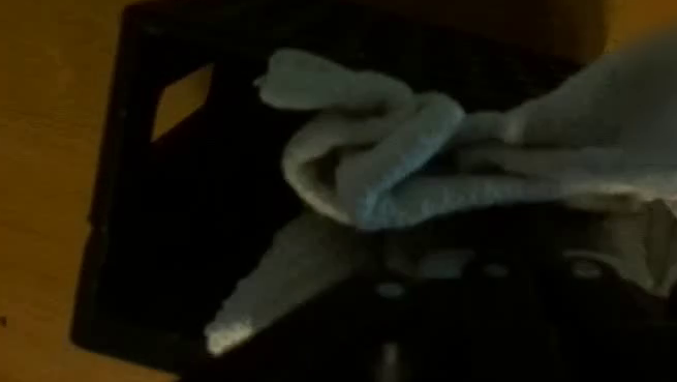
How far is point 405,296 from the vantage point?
121 millimetres

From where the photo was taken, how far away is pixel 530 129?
0.494 feet

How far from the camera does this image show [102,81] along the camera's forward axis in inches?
11.82

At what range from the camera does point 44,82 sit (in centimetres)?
30.3

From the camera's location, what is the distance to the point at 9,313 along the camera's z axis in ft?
1.090

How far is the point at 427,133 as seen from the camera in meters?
0.145

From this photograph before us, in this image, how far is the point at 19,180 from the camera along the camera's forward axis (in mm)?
315

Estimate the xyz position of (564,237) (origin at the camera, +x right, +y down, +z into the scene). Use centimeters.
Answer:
(4.3, 0.9, 14.3)

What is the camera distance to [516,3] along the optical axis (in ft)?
0.904

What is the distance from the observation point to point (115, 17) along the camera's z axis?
0.958 feet

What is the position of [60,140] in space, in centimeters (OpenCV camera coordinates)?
(-11.2, -2.1, 30.9)
